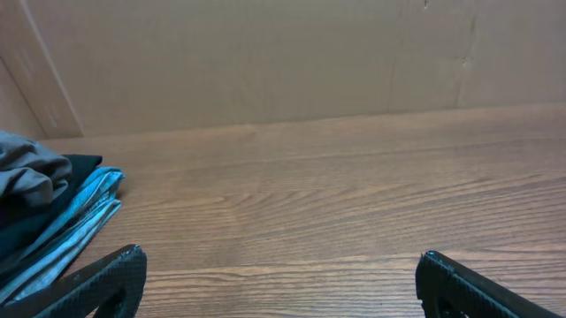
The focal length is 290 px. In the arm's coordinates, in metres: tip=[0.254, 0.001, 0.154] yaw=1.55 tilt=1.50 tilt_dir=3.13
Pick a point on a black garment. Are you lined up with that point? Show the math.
Black garment: at (28, 221)
Spot straight below the gripper: below the image
Error right in the image ≈ -0.249 m
Error up in the image ≈ 0.138 m
Image right, in the arm's axes = (cos(yaw), sin(yaw)) = (cos(1.55), sin(1.55)) = (0.021, 1.000)
Image up, in the arm's axes = (-sin(yaw), cos(yaw)) = (-1.000, 0.021)
Move = error right × image right + error up × image up = -0.249 × (0.021, 1.000) + 0.138 × (-1.000, 0.021) = (-0.143, -0.246) m
Goal = tip + move = (0.254, 0.001) + (-0.143, -0.246) = (0.111, -0.245) m
Length of the move = √((-0.143)² + (-0.246)²) = 0.285 m
Lined up (within 0.02 m)? 0.285 ≥ 0.02, so no
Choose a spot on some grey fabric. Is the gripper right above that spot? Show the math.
Grey fabric: at (36, 170)
Spot straight below the gripper: below the image
Error right in the image ≈ -0.247 m
Error up in the image ≈ 0.169 m
Image right, in the arm's axes = (cos(yaw), sin(yaw)) = (cos(1.55), sin(1.55)) = (0.021, 1.000)
Image up, in the arm's axes = (-sin(yaw), cos(yaw)) = (-1.000, 0.021)
Move = error right × image right + error up × image up = -0.247 × (0.021, 1.000) + 0.169 × (-1.000, 0.021) = (-0.174, -0.243) m
Goal = tip + move = (0.254, 0.001) + (-0.174, -0.243) = (0.080, -0.242) m
Length of the move = √((-0.174)² + (-0.243)²) = 0.299 m
Lined up (within 0.02 m)? 0.299 ≥ 0.02, so no
